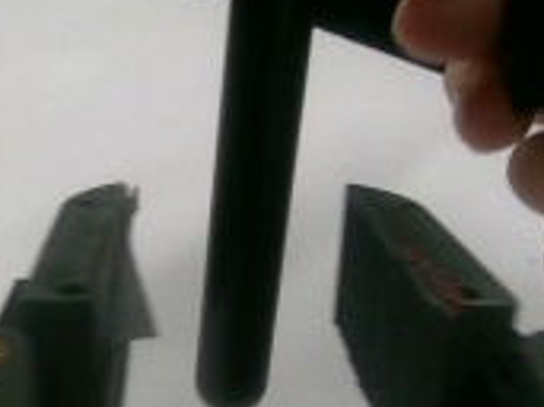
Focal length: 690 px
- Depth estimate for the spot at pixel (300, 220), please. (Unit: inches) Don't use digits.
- twelve inches
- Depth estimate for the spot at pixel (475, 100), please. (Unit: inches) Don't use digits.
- five inches
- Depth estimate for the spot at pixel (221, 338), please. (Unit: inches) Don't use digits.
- four inches
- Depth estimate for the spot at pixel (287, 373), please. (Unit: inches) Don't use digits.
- nine inches
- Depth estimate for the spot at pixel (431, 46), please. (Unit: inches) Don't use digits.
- five inches
